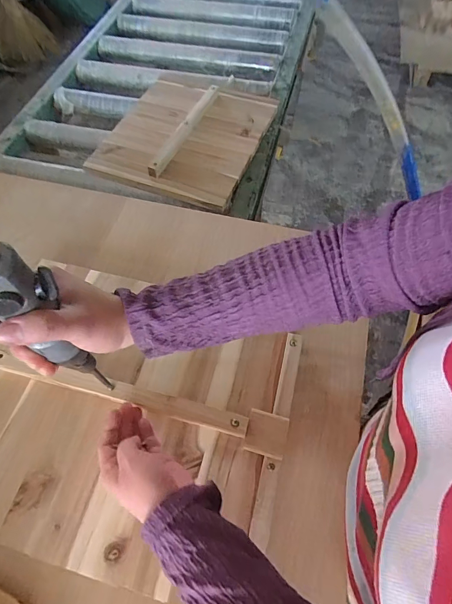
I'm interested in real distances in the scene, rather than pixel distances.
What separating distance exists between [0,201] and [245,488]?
25.41 inches

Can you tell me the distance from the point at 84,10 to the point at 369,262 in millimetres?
2727

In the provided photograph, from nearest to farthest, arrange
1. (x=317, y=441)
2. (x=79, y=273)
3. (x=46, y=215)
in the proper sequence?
(x=317, y=441) < (x=79, y=273) < (x=46, y=215)

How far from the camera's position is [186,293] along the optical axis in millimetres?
310

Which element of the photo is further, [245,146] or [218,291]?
[245,146]

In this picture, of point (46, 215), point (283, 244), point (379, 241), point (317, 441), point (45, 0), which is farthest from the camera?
point (45, 0)

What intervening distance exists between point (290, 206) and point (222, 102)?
959 millimetres

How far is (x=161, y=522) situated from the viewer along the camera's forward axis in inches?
11.60

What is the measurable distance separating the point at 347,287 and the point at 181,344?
0.520 feet

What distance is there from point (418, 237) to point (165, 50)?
3.712 ft

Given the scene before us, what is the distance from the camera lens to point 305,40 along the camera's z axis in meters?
1.697

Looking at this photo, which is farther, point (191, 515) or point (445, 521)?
point (191, 515)

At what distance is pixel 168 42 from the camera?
108.3cm

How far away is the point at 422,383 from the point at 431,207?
127mm

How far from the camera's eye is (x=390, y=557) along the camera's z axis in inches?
8.41

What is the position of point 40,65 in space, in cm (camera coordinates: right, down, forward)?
(-111.6, -141.9, 211.6)

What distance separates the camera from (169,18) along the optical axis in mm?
1185

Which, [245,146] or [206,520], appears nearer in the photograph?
[206,520]

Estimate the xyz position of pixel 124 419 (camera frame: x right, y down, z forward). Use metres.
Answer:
(-0.115, 0.132, 0.399)

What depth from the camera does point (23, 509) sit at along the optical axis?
0.386 metres

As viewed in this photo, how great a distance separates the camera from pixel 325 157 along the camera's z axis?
201.1cm

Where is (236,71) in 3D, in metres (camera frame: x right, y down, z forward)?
(0.032, -0.708, 1.100)

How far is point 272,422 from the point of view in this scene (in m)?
0.420
